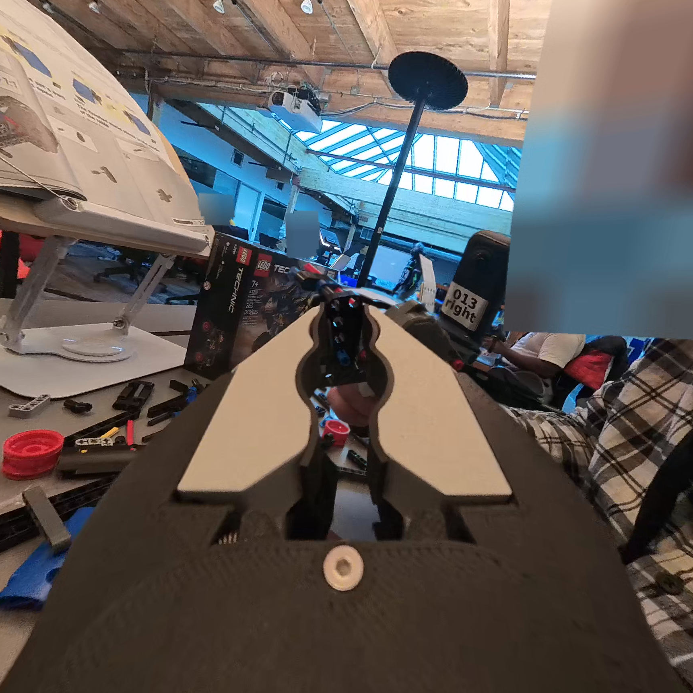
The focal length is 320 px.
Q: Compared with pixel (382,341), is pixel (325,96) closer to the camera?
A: no
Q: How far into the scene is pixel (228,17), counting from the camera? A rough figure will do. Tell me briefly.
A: Somewhere near 4.1 metres.
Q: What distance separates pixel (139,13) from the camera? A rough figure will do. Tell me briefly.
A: Depth: 4.5 metres.
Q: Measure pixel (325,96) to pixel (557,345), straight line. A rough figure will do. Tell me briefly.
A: approx 4.8 metres
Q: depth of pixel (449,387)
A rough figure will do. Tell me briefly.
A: Roughly 0.1 metres from the viewpoint.
